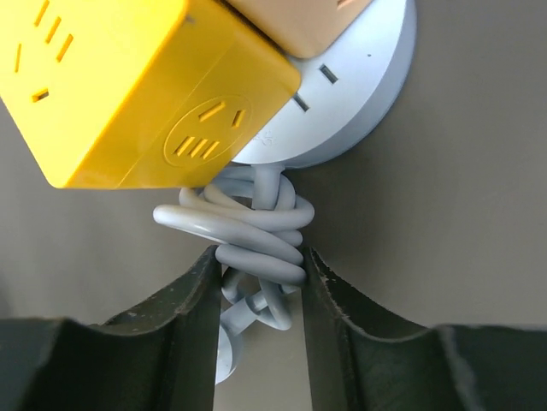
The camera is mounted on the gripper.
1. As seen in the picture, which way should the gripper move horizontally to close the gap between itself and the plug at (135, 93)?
left
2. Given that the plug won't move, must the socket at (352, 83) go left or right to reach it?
left
